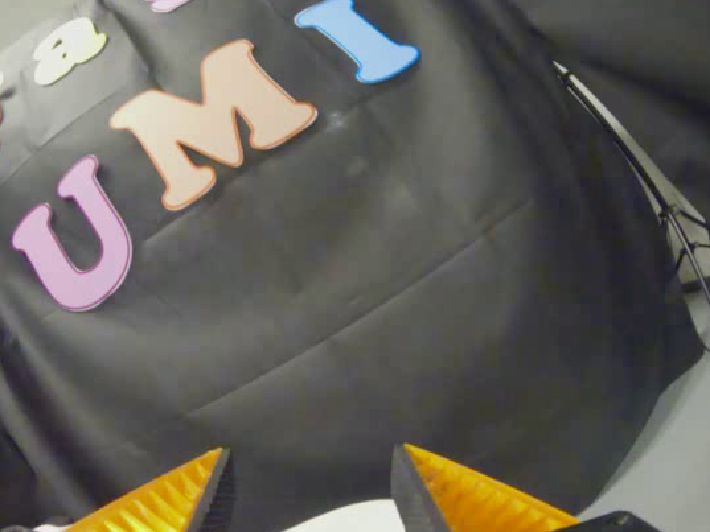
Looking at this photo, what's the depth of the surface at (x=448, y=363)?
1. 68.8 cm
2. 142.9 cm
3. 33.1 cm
1
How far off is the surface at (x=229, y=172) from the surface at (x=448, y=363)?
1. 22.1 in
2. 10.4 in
1
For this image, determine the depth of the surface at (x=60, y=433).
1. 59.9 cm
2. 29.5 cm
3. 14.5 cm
1
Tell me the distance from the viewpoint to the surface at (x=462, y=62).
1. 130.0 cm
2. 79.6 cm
2
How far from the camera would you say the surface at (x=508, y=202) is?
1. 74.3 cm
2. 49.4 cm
1
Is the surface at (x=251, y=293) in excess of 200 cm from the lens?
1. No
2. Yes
1
